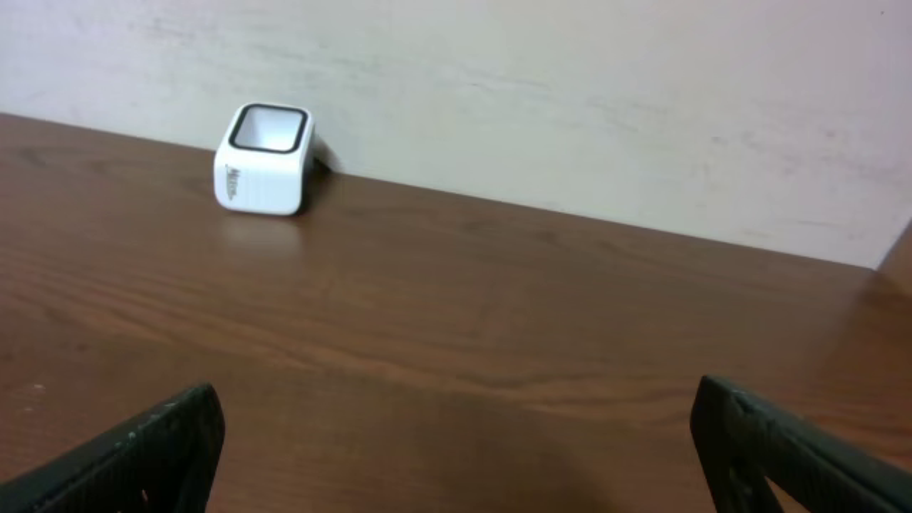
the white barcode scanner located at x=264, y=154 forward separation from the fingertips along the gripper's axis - 38.5 centimetres
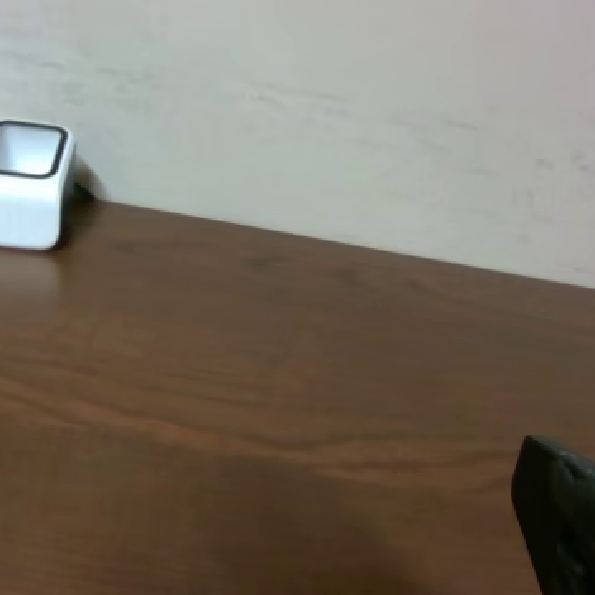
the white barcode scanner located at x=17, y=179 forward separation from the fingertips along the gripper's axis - 38.5 centimetres
